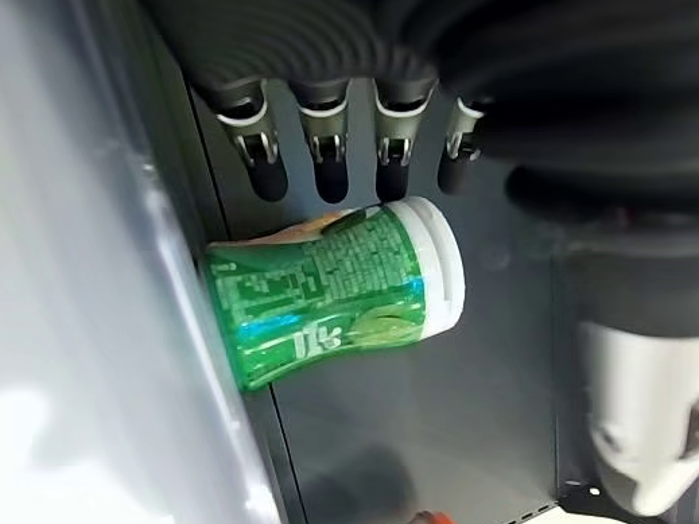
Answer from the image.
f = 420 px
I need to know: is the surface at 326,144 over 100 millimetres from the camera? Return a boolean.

True

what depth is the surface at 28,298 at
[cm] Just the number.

5.9

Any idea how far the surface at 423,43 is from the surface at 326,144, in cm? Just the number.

9.8

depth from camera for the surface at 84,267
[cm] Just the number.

8.6

